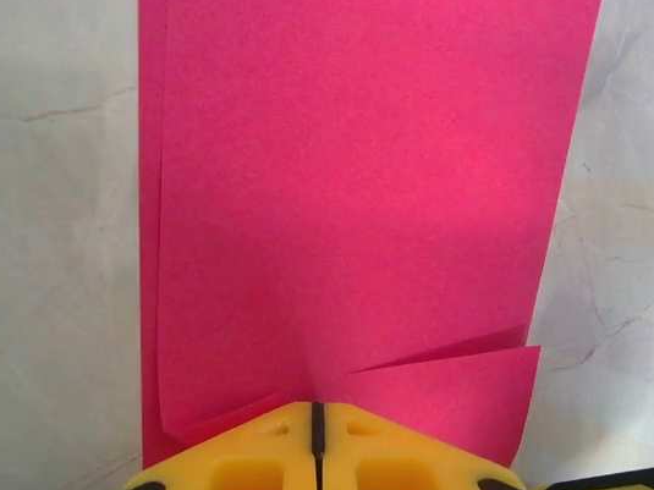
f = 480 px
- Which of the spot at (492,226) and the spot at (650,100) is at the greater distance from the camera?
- the spot at (650,100)
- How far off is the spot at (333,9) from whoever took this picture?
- about 3.2 inches
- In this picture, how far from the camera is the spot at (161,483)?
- about 2.4 inches
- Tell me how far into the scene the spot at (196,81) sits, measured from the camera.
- about 2.8 inches
